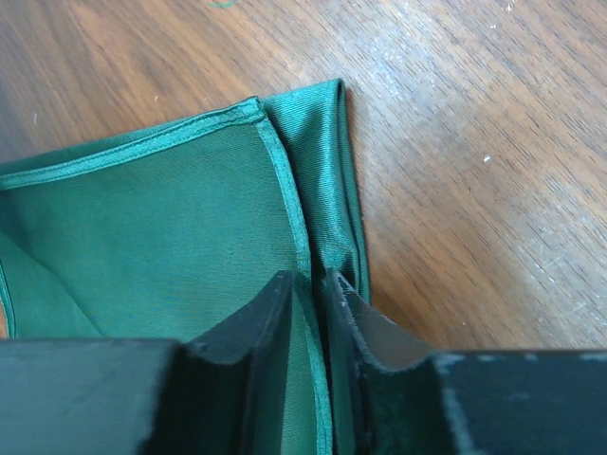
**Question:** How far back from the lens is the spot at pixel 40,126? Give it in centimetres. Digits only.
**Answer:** 21.1

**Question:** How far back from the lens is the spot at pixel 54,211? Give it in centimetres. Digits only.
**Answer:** 21.5

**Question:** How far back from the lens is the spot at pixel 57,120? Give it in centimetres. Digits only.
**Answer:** 20.5

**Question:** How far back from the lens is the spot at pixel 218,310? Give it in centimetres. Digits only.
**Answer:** 18.5

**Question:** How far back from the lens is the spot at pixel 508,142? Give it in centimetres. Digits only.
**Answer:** 12.3

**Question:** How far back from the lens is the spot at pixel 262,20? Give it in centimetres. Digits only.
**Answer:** 15.1

